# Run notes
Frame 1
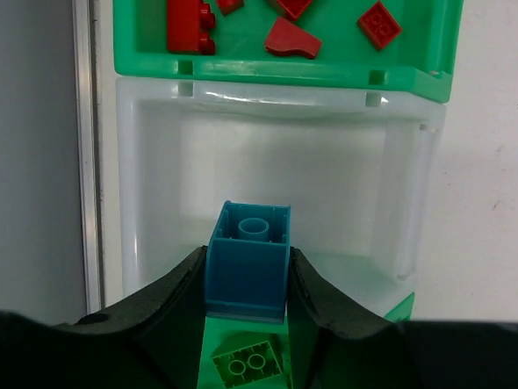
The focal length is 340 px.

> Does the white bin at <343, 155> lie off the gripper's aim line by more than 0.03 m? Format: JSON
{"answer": true}
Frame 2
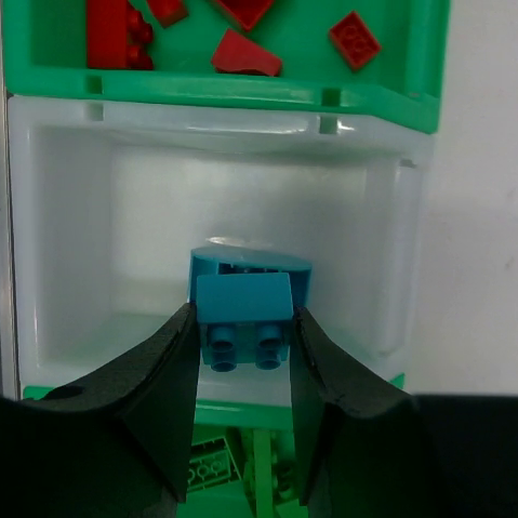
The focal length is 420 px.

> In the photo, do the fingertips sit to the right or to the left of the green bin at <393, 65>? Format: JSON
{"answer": "left"}
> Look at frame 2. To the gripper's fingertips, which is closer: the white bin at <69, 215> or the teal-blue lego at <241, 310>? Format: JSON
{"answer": "teal-blue lego"}
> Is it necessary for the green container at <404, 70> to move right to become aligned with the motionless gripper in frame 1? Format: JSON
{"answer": false}
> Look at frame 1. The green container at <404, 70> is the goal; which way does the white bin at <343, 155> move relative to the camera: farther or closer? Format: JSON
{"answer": "closer"}
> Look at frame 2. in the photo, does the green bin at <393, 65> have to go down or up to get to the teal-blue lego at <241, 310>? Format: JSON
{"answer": "down"}
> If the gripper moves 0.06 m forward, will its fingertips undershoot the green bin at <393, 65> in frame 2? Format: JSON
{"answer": true}
